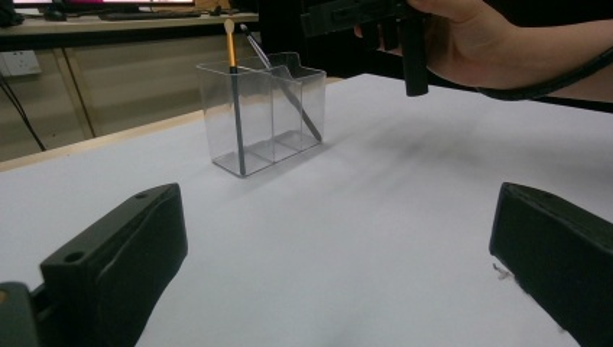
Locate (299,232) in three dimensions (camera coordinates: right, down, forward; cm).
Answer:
(-0.5, 4.5, 24.2)

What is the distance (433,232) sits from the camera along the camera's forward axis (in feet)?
0.796

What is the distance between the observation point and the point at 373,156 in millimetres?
356

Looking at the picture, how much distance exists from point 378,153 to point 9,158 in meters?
1.396

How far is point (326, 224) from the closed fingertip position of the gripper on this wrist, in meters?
0.140

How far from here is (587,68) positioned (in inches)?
10.41

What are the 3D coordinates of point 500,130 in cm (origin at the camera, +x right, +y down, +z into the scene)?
(26.6, -5.9, 42.7)

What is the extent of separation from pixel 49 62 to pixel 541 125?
1.509 m

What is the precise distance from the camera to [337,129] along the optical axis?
0.429 meters

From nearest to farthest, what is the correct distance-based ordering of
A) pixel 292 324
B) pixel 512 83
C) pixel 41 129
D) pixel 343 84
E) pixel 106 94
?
pixel 292 324
pixel 512 83
pixel 343 84
pixel 41 129
pixel 106 94

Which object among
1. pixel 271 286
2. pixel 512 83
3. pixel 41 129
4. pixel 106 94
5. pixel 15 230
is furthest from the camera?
pixel 106 94

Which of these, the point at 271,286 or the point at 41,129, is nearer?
the point at 271,286

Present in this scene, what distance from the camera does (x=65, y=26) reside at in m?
1.077

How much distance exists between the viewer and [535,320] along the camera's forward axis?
0.177 meters

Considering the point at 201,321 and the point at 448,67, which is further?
the point at 448,67

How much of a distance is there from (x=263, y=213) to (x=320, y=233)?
0.173ft

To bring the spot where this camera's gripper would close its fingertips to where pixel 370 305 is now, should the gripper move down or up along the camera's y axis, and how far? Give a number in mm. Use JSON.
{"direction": "down", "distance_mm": 70}

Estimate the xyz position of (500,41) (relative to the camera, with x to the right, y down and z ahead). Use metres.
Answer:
(0.172, -0.118, 0.277)

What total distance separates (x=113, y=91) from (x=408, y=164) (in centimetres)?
145.1

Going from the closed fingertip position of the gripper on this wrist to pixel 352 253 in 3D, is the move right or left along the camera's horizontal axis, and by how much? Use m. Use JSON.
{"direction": "right", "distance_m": 0.022}

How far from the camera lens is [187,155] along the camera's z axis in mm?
354

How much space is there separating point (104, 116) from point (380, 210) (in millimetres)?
1489

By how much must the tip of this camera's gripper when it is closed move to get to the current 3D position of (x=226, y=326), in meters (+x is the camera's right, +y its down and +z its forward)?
(-0.054, 0.076, 0.058)

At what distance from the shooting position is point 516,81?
0.965ft

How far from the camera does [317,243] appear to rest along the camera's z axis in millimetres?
230

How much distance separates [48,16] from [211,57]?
2.262 ft
